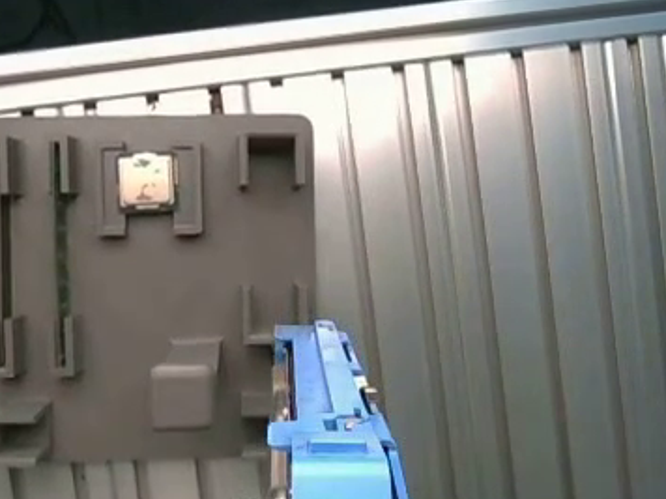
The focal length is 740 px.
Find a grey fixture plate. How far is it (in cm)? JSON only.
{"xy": [146, 290], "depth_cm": 46.4}
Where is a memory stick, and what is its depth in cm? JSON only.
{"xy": [60, 243], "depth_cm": 45.5}
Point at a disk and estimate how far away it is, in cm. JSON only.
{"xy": [333, 440], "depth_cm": 12.4}
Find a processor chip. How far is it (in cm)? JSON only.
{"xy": [144, 182], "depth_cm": 45.2}
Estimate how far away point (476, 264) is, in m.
0.487
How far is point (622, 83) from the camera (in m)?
0.489
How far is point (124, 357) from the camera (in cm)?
46.5
